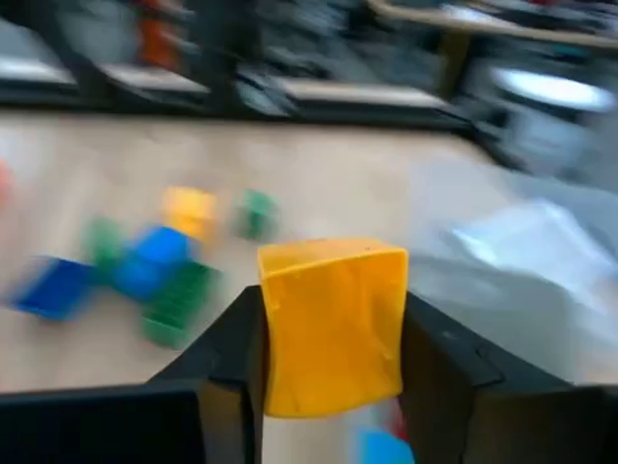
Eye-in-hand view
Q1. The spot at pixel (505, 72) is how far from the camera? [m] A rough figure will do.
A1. 1.92 meters

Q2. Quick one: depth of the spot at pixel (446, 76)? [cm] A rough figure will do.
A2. 225 centimeters

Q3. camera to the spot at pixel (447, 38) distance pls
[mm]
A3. 2152 millimeters

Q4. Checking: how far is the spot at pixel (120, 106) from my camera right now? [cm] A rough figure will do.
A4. 52 centimeters

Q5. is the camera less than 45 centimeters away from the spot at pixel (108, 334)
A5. yep

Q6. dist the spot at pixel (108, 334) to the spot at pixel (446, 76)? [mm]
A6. 2327 millimeters

